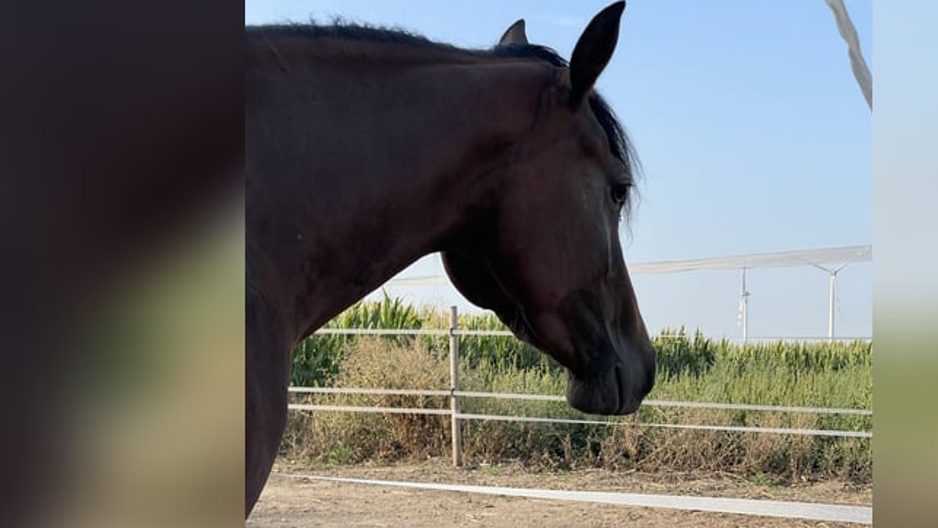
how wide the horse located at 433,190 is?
Somewhere near 0.62 m.
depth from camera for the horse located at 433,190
2.03 m or so.
